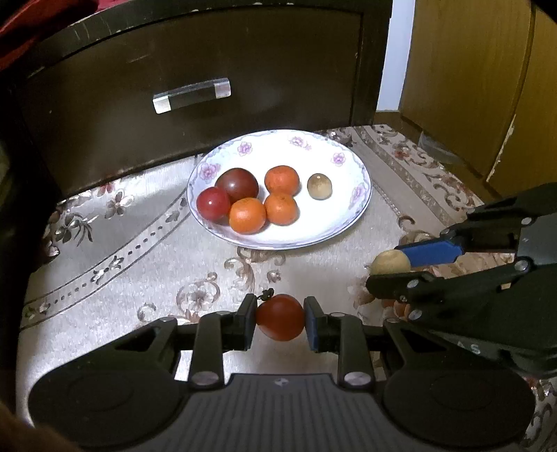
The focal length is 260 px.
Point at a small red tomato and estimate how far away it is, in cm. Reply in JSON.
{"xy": [213, 201], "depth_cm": 20.6}
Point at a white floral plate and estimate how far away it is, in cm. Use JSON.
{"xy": [310, 153], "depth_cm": 29.9}
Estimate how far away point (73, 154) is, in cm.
24.5
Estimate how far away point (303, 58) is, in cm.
26.7
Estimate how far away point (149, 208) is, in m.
0.271
